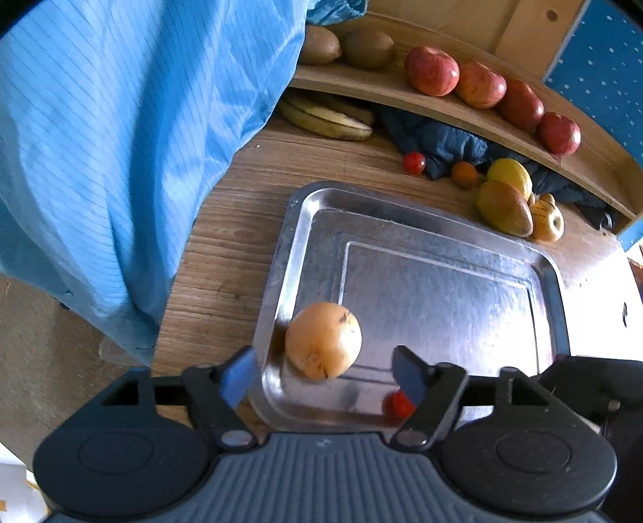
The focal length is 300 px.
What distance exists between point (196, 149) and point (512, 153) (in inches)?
15.12

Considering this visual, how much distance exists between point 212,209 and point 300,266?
0.100 metres

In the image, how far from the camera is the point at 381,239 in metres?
0.269

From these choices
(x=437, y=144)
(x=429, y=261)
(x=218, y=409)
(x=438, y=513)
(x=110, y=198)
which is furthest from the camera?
(x=437, y=144)

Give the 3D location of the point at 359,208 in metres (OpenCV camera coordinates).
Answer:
(0.034, -0.067, 0.279)

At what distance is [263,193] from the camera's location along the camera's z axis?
0.897 feet

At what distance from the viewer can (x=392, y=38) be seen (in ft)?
0.954

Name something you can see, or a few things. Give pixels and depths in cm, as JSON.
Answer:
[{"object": "lemon", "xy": [510, 175], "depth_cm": 29.1}, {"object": "mango", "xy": [504, 207], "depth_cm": 27.4}, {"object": "round yellow-orange fruit", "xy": [324, 341], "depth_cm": 18.2}, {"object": "wooden table", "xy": [225, 258], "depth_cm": 23.5}, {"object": "wooden shelf", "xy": [402, 91], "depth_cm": 29.9}, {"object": "metal tray", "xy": [442, 250], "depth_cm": 27.7}]

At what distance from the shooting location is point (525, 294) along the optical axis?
0.272 meters

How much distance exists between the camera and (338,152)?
32.0 centimetres

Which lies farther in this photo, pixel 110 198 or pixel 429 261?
pixel 429 261

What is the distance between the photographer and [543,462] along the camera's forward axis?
40 mm

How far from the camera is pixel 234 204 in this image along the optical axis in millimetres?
262

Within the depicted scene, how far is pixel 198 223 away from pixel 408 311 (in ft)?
0.647

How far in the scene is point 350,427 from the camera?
19.0cm

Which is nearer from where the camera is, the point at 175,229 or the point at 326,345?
the point at 326,345

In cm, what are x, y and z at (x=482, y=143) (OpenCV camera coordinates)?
(20.4, -17.3, 31.6)

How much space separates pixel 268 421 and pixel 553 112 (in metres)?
0.516
